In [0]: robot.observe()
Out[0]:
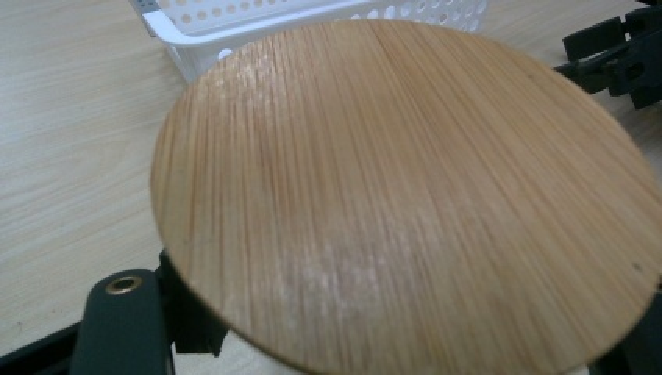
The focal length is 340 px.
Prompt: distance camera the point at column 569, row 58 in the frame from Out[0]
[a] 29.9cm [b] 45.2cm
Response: [a] 29.9cm

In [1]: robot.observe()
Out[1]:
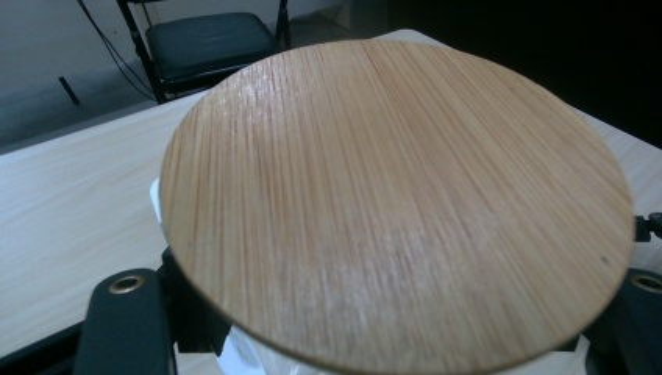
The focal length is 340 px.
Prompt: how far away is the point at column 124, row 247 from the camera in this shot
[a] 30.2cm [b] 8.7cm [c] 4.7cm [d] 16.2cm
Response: [a] 30.2cm

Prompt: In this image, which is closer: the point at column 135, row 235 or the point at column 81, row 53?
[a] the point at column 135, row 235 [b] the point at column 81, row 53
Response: [a] the point at column 135, row 235

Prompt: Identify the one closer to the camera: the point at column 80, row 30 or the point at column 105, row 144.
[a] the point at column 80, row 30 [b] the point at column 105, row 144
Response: [b] the point at column 105, row 144

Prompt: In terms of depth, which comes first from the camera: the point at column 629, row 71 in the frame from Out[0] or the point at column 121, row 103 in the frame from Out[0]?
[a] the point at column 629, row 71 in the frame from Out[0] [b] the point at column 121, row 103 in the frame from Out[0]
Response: [a] the point at column 629, row 71 in the frame from Out[0]

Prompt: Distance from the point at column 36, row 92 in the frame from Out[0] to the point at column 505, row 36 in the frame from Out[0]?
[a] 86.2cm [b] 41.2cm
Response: [b] 41.2cm

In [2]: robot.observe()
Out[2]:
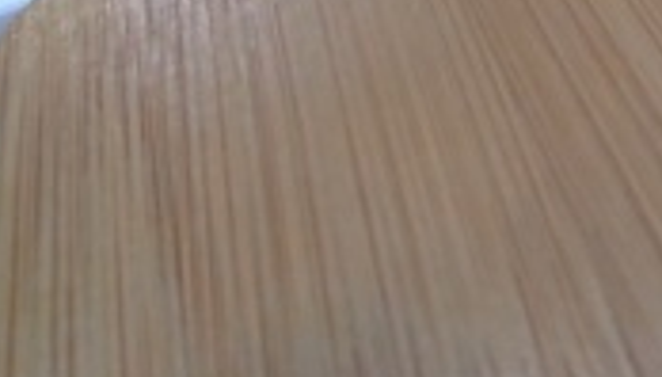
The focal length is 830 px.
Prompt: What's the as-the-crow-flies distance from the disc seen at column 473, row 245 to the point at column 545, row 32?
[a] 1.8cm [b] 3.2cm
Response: [a] 1.8cm

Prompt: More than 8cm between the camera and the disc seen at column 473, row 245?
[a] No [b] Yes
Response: [a] No

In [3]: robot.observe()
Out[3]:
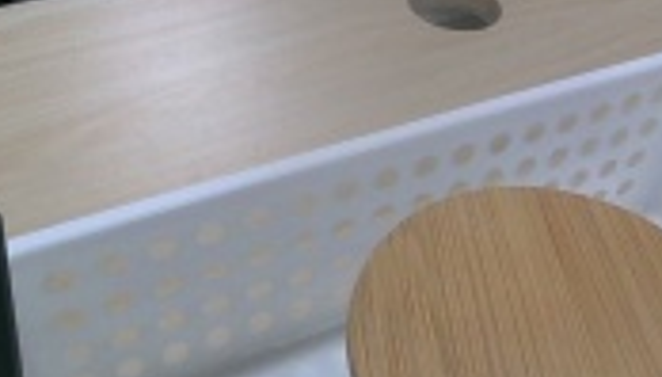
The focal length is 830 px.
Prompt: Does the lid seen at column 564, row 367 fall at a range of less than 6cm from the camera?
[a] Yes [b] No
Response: [b] No

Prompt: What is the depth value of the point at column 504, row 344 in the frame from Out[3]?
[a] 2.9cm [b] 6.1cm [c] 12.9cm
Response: [c] 12.9cm

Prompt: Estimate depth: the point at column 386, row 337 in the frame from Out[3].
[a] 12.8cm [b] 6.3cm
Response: [a] 12.8cm

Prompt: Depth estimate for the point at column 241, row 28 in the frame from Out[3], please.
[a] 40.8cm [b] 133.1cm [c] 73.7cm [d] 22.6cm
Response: [a] 40.8cm

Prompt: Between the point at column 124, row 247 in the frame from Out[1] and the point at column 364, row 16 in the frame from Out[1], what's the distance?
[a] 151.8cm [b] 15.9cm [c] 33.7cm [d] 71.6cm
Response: [a] 151.8cm

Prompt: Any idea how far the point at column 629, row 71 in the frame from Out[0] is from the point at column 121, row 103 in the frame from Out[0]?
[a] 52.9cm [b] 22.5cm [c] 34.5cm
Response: [c] 34.5cm

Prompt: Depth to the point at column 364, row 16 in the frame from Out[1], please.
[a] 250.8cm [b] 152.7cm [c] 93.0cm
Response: [b] 152.7cm

